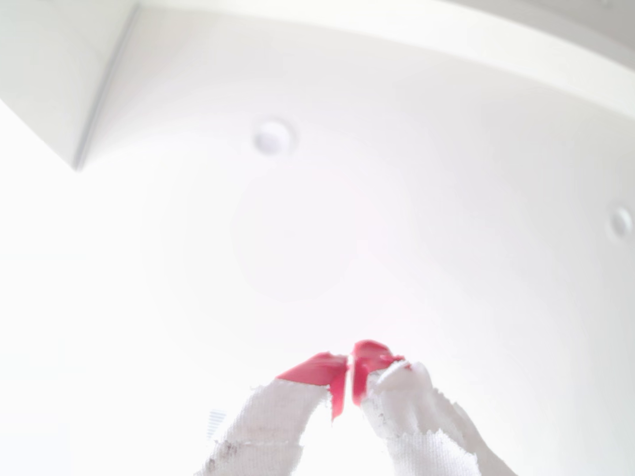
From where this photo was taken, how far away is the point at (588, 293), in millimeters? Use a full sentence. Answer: The distance from the camera to the point at (588, 293) is 419 mm.
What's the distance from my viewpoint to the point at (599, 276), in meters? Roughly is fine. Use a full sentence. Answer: Along the camera's viewing axis, the point at (599, 276) is 0.42 m out.
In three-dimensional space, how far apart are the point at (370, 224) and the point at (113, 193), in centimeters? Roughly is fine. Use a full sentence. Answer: As the crow flies, the point at (370, 224) to the point at (113, 193) is 20 cm.
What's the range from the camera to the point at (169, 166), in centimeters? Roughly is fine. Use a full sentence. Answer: Measured from the camera, the point at (169, 166) is 40 cm away.
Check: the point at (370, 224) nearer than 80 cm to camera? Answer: yes
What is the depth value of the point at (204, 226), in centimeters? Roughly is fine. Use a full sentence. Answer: Measured from the camera, the point at (204, 226) is 40 cm away.
